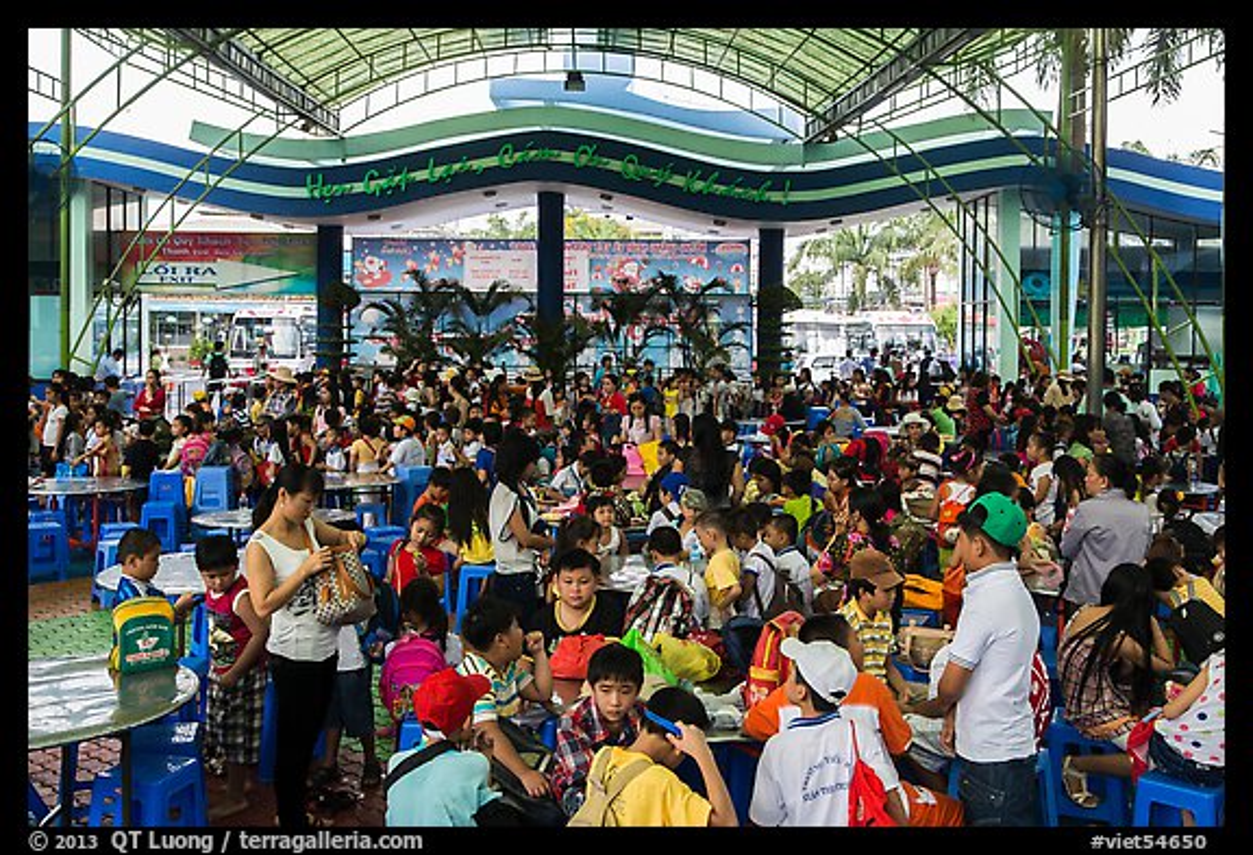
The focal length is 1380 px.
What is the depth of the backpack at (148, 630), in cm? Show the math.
Endpoints: (143, 598), (143, 672)
Real span ~ 29.1 cm
Span in the image = 672 - 598 = 74 px
Depth = focal length * real span / span in the image = 1380 * 29.1 / 74 = 542.7 cm
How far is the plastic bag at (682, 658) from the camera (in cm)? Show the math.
Endpoints: (650, 642), (721, 667)
Real span ~ 31.7 cm
Span in the image = sqrt((721 - 650)**2 + (667 - 642)**2) = 75 px
Depth = focal length * real span / span in the image = 1380 * 31.7 / 75 = 583.3 cm
